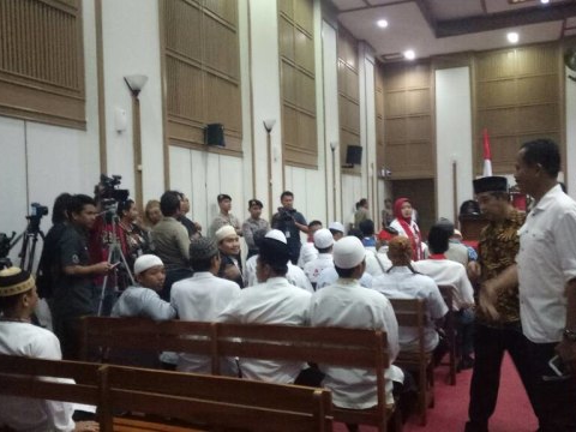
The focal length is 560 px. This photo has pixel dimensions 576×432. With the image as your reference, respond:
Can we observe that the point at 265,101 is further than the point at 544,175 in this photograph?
Yes

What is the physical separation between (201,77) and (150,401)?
19.1ft

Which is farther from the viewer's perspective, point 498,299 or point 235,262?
point 235,262

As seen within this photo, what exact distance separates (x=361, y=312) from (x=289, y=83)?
7387mm

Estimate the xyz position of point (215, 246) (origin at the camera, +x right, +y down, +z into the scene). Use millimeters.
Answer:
(-394, 166, 3025)

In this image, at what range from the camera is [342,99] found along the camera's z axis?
12.0 meters

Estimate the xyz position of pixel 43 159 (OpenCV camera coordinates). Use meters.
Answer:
(-2.04, -0.48, 4.62)

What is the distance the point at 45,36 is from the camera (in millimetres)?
4695

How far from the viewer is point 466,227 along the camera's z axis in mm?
9214

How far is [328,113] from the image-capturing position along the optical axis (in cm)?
1118

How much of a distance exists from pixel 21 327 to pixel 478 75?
13554 millimetres

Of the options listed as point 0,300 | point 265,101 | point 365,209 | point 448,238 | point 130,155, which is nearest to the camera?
point 0,300

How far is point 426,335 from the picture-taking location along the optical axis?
139 inches

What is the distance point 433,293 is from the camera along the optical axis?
3550 millimetres

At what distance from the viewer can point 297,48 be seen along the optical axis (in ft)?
32.1

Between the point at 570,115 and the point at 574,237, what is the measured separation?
40.4 feet

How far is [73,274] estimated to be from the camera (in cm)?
335

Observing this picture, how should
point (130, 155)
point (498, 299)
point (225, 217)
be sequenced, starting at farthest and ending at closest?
point (225, 217) → point (130, 155) → point (498, 299)

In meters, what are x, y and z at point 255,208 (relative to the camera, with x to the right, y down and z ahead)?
(-0.42, -0.10, 7.05)

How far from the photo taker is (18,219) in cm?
435

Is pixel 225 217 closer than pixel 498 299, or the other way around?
pixel 498 299

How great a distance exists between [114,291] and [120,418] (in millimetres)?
2157

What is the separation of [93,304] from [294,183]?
6.15 metres
